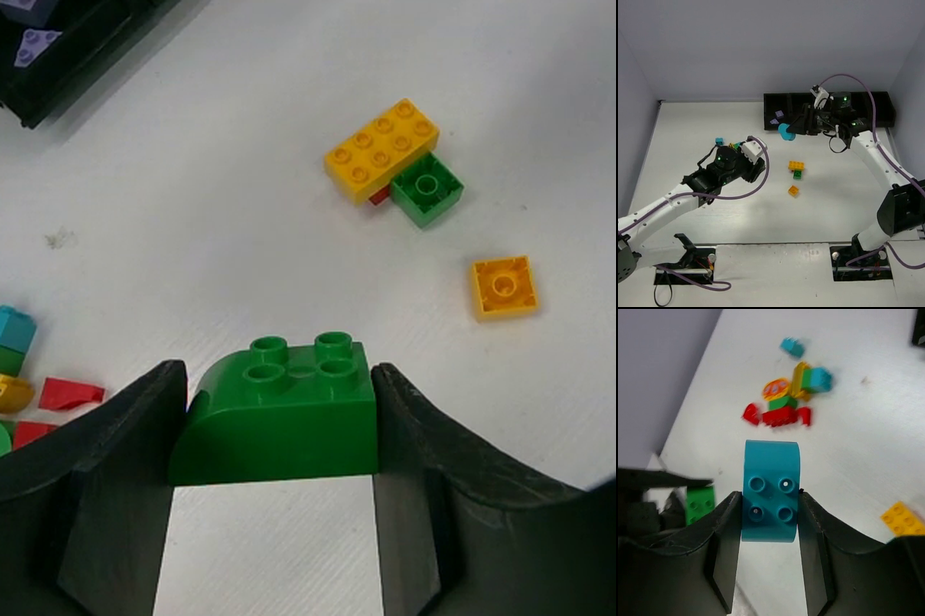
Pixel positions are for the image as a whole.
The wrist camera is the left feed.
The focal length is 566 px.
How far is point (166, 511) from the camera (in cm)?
12.9
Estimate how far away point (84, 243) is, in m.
0.374
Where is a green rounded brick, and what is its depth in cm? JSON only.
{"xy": [277, 418], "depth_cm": 11.8}
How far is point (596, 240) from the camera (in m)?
0.339
